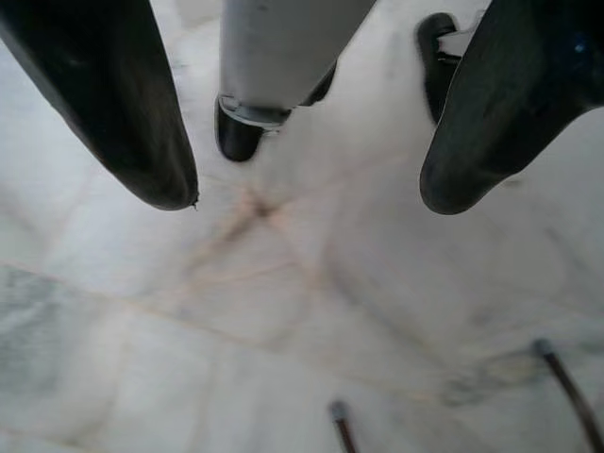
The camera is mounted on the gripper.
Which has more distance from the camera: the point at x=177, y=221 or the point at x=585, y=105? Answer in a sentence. Depth comparison of the point at x=585, y=105 and the point at x=177, y=221: the farther is the point at x=177, y=221.
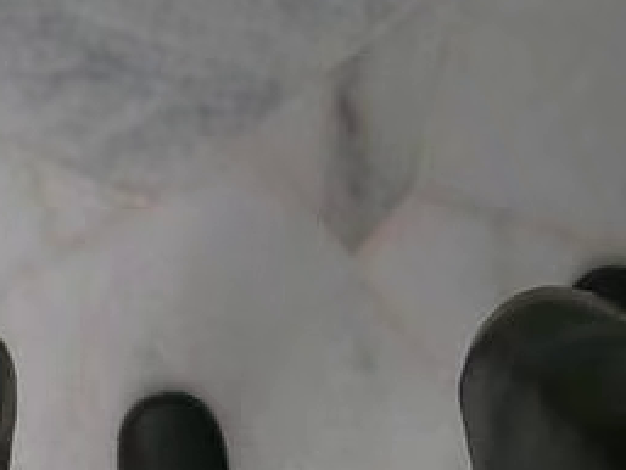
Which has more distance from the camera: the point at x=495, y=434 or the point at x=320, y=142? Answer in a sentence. Depth comparison of the point at x=320, y=142 and the point at x=495, y=434: the farther is the point at x=320, y=142.
